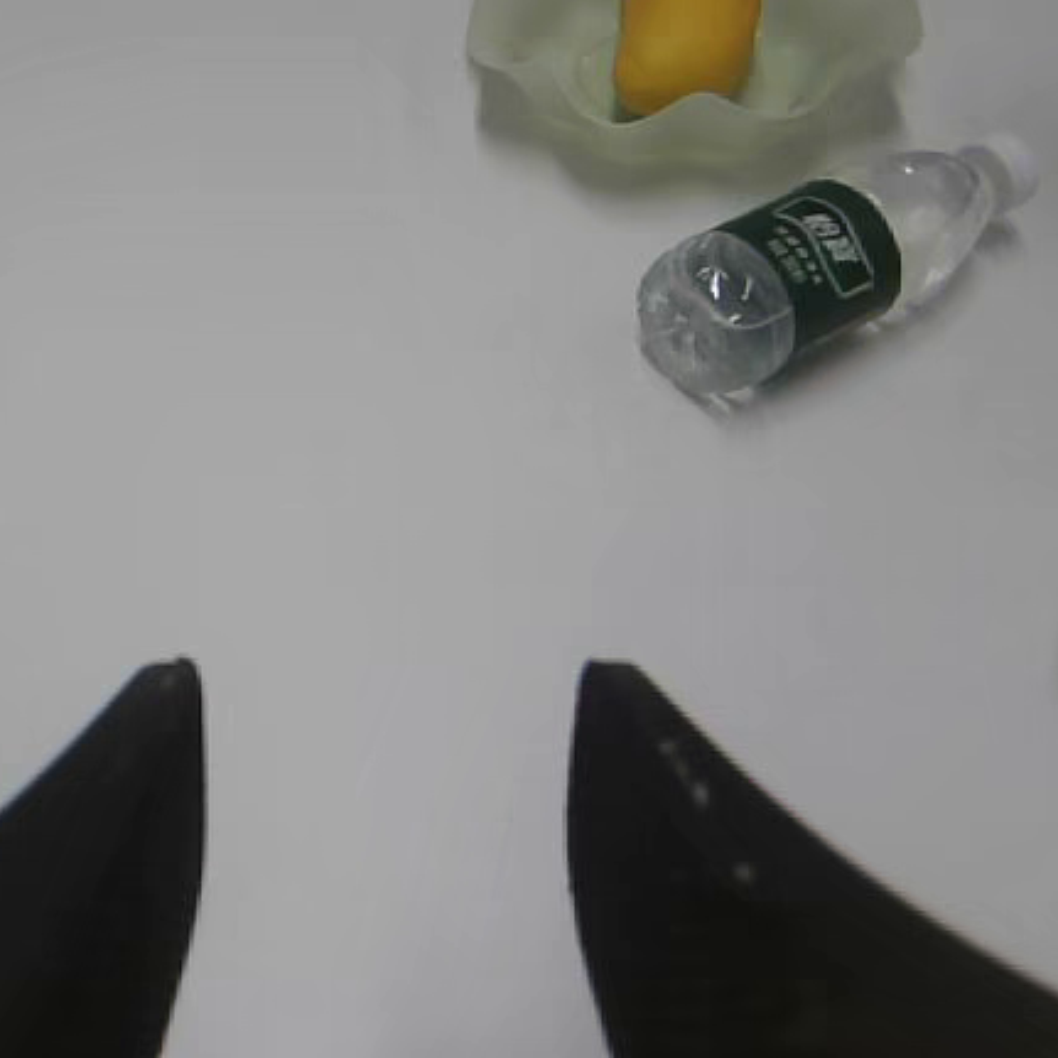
Which sits closer to the frame's left border: the bottle at pixel [860, 241] or the mango?

the mango

If the arm slides the mango to the left in the image, does that move it away from or toward the bottle at pixel [860, 241]?

away from

